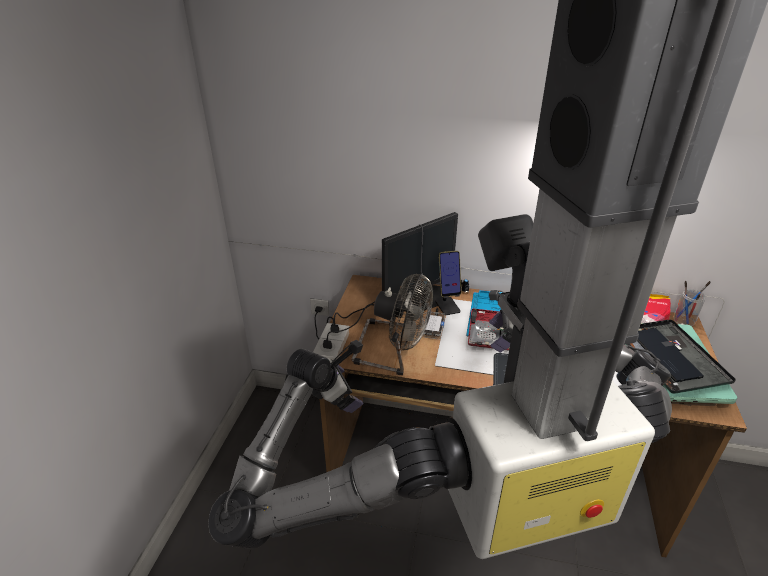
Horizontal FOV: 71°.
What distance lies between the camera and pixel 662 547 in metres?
2.029

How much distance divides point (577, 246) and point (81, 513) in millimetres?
1636

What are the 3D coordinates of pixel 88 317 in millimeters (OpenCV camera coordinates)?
(-839, 84, 1538)

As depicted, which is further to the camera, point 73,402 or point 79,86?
point 73,402

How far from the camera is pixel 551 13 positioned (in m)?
1.596

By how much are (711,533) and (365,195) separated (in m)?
1.877

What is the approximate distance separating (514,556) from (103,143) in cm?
197.3

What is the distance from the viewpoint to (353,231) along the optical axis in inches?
84.97

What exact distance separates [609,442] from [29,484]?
1.406 meters

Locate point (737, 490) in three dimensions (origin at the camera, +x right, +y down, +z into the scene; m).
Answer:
(1.480, 0.848, 2.267)

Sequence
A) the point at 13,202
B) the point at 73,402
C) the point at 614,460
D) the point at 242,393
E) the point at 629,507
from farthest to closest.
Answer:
the point at 242,393, the point at 629,507, the point at 73,402, the point at 13,202, the point at 614,460

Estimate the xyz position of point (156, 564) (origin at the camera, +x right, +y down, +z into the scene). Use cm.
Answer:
(-84.5, 102.7, 201.1)

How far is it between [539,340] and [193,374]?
5.506 ft

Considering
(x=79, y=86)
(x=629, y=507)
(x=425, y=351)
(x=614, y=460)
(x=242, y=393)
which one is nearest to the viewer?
(x=614, y=460)

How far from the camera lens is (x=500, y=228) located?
962 millimetres

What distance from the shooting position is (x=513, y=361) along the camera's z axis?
1.000 m

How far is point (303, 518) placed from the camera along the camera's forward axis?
39.70 inches

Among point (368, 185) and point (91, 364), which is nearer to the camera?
point (91, 364)

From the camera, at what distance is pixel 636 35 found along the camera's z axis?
52.2cm

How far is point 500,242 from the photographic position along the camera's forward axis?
3.138ft

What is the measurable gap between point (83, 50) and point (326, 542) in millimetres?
1820

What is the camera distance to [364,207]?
2.088 metres

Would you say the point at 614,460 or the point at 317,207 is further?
the point at 317,207
